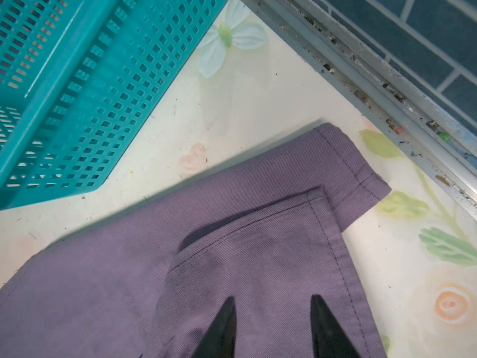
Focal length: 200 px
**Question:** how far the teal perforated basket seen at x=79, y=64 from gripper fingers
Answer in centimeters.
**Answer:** approximately 20.5 centimeters

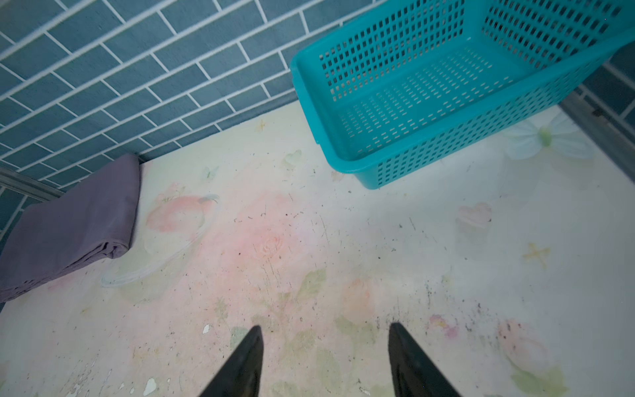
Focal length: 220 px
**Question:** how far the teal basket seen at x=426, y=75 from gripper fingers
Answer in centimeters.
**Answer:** approximately 44.8 centimeters

